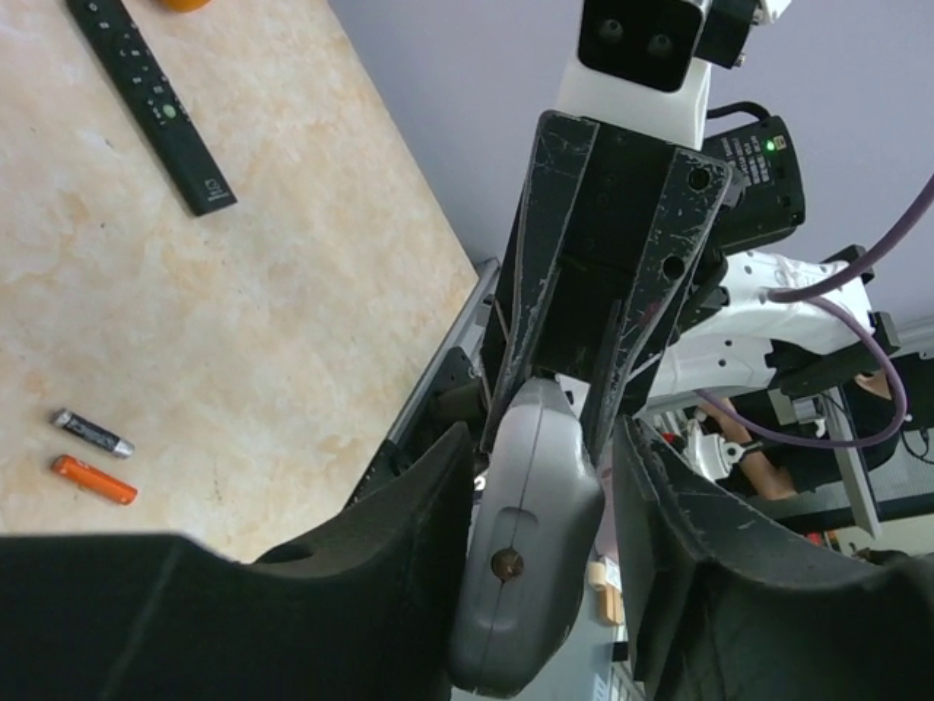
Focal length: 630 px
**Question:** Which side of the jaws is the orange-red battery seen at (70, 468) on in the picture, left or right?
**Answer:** Left

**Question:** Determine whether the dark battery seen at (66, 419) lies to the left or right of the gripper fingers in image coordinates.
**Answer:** Left

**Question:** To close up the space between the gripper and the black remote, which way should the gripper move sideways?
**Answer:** Left

